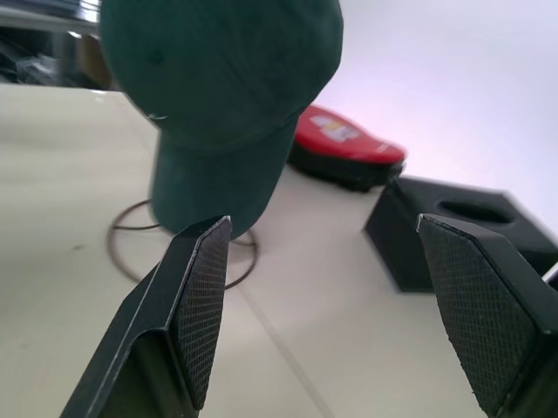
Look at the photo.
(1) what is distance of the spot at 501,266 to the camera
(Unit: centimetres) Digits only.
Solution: 6.7
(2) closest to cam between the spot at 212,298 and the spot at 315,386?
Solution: spot at 212,298
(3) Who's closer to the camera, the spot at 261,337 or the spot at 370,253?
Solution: spot at 261,337
